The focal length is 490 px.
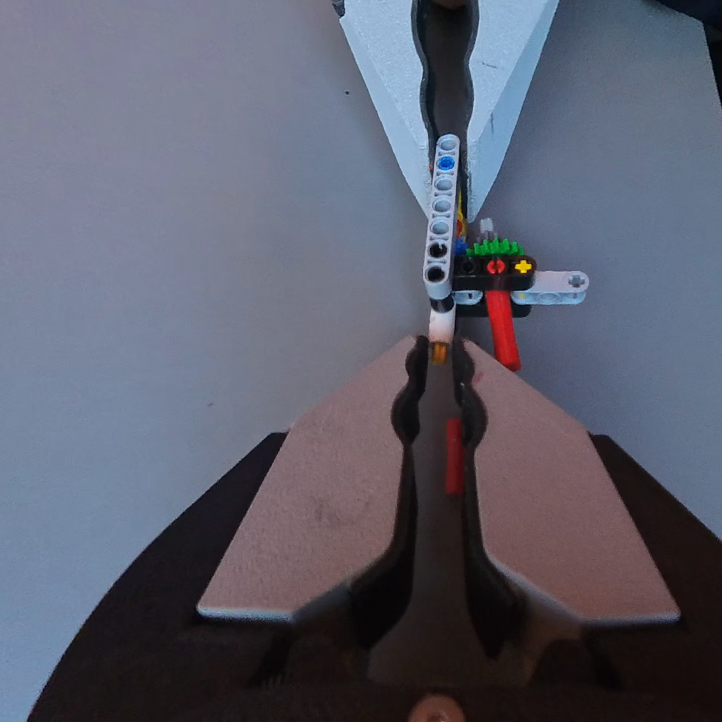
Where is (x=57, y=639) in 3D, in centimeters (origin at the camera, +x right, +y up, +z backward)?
(-6.9, -6.6, -12.6)

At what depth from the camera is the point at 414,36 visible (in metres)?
0.148

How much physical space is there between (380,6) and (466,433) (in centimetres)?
12.6

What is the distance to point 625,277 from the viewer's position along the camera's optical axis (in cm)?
19.7

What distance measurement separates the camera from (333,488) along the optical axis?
0.084m

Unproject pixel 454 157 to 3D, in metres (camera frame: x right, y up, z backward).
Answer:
(0.031, 0.062, -0.152)

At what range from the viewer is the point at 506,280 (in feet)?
0.460

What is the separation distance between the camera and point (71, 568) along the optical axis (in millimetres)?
132

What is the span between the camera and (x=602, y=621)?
0.187 feet

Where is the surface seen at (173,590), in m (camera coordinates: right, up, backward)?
(-0.025, -0.032, -0.071)

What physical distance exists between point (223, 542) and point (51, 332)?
10.3cm

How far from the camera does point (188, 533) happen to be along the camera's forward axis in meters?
0.080

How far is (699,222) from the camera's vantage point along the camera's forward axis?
0.218m

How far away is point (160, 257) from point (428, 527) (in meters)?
0.117

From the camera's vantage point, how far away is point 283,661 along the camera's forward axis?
61 mm

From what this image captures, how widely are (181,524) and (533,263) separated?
11.2 cm
